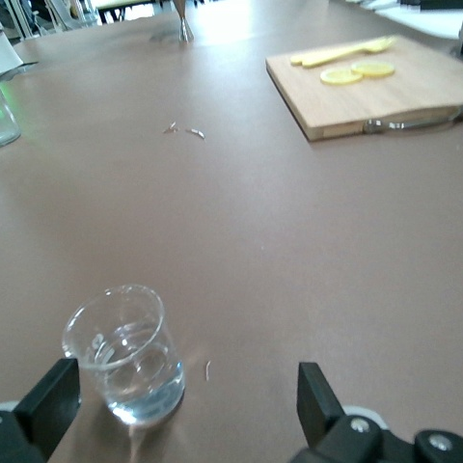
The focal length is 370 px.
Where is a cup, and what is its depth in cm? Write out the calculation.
Pixel: (116, 335)
Opposite edges: (91, 299), (177, 406)
Span in pixels = √((177 − 91)² + (406 − 299)²) = 137 px
Real span ≈ 8.0 cm
Depth = focal length × real span ÷ span in pixels = 370 × 8.0 ÷ 137 = 21.6 cm
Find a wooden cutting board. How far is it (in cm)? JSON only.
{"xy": [431, 81], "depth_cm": 46.2}
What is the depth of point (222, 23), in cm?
112.2
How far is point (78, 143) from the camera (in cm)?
52.6
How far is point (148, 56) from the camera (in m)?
0.912
